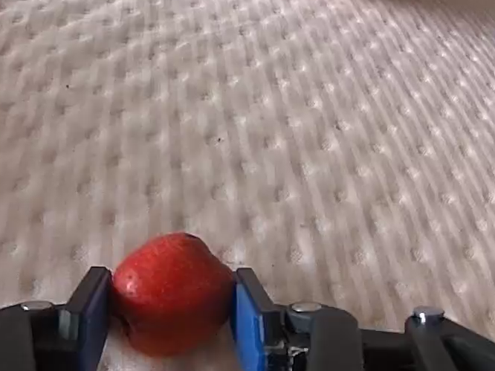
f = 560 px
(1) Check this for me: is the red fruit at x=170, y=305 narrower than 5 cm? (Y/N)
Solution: Y.
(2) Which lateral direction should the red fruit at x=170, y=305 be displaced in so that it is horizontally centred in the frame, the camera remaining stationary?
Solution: Right.
